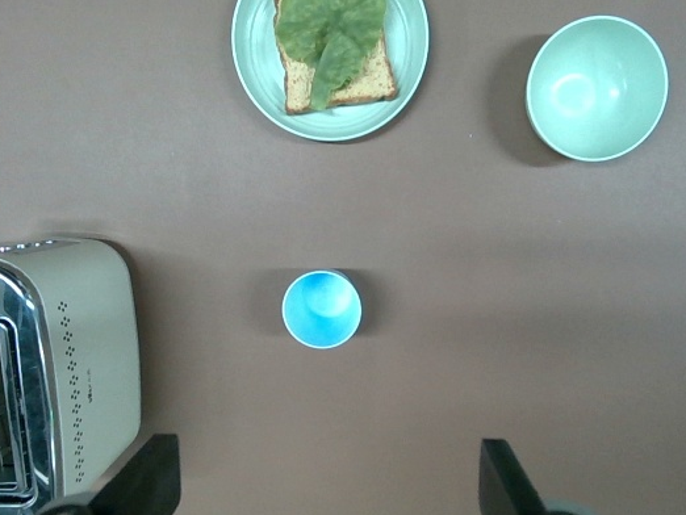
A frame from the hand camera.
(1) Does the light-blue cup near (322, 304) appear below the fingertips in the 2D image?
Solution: No.
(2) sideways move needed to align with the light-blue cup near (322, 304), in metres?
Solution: Probably 0.036 m to the left.
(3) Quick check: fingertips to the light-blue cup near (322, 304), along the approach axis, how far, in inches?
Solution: The light-blue cup near (322, 304) is 16.2 in ahead.
